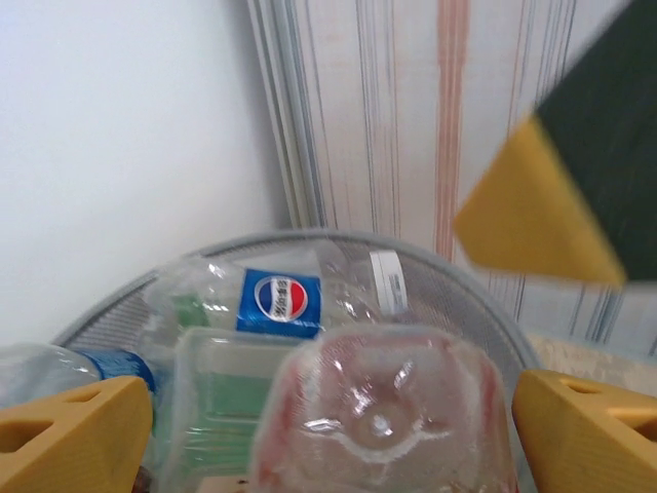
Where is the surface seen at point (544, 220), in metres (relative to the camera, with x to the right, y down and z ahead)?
(0.042, -0.005, 0.076)

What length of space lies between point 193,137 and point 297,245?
365mm

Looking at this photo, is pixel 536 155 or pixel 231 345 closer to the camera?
pixel 536 155

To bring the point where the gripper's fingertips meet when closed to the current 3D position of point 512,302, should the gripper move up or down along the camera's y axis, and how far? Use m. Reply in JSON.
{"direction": "down", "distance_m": 0.056}

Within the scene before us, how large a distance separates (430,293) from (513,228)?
176 mm

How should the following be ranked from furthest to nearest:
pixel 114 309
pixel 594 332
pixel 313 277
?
pixel 594 332, pixel 114 309, pixel 313 277

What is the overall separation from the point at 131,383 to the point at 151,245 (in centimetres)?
51.0

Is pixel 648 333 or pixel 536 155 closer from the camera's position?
pixel 536 155

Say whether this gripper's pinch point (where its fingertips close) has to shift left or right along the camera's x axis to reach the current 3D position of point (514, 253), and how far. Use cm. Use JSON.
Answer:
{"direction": "right", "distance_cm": 4.1}

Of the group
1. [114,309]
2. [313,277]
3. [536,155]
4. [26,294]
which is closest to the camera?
[536,155]

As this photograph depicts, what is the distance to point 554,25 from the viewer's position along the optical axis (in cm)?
40.7

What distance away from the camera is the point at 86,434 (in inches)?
2.90

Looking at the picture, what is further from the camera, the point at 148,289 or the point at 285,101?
the point at 285,101

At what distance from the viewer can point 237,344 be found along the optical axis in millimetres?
169

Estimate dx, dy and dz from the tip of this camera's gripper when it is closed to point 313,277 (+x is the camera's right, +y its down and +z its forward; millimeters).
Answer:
(-7, -16, 128)

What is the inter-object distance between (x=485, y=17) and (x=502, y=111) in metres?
0.105

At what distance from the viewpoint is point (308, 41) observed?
556 millimetres

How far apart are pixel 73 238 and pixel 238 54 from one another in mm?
364

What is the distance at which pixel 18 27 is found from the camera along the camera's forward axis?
383 millimetres

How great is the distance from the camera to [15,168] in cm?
40.3

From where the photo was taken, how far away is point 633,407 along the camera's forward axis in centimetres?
6.9

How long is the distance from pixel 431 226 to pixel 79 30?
20.08 inches

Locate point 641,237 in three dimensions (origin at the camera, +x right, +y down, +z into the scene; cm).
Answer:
(5.3, -0.1, 6.7)

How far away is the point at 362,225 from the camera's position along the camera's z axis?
2.236ft

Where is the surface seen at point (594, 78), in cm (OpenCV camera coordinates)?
(4.5, -2.8, 6.6)

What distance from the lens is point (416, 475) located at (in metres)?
0.093

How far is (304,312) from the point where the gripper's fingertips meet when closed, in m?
0.107
